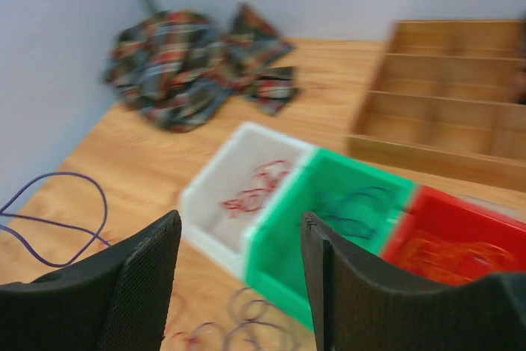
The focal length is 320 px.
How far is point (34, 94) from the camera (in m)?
0.639
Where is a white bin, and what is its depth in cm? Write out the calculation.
Pixel: (273, 145)
Edges: (202, 252), (272, 130)
Apparent size = √((272 - 202)² + (252 - 130)²) = 141 px
Actual size ≈ 18.5 cm
Depth = focal length × actual size / apparent size = 320 × 18.5 / 141 = 42.0 cm
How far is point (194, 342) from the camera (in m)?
0.384
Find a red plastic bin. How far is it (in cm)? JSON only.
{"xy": [456, 241], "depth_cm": 33.8}
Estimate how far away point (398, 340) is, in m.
0.056
